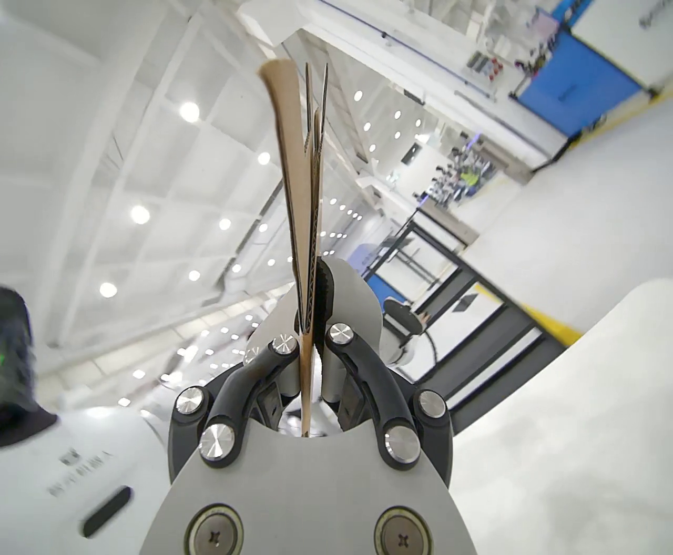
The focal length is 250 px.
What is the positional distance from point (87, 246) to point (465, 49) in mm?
5274

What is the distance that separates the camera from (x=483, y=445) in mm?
480

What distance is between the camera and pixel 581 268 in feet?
4.849

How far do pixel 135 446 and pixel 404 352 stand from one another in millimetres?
420

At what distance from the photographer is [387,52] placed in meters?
2.965

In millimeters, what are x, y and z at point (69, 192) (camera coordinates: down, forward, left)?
(-853, 2435, 2446)

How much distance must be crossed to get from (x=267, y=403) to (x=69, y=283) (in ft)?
13.857

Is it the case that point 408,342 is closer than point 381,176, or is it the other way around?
point 408,342

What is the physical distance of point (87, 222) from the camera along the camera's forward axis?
111.71 inches

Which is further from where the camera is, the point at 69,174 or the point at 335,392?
the point at 69,174

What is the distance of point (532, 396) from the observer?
17.85 inches

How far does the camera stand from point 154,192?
324.8cm

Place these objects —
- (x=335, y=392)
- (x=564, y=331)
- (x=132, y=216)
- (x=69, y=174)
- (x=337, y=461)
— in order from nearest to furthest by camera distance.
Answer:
(x=337, y=461)
(x=335, y=392)
(x=564, y=331)
(x=69, y=174)
(x=132, y=216)

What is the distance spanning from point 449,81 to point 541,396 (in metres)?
3.987

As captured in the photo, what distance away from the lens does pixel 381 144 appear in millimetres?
6046

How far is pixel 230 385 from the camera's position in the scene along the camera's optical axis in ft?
0.244

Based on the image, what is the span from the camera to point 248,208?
475.9cm

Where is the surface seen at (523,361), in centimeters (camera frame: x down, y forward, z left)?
(38.2, 107.0, -93.4)

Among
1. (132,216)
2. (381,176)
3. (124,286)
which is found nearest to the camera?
(132,216)

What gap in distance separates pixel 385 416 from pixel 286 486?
28 mm

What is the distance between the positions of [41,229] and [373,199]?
608.1 centimetres

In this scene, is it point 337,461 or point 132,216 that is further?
point 132,216

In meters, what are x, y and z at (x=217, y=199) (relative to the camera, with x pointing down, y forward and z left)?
(-1.248, 4.113, 1.622)
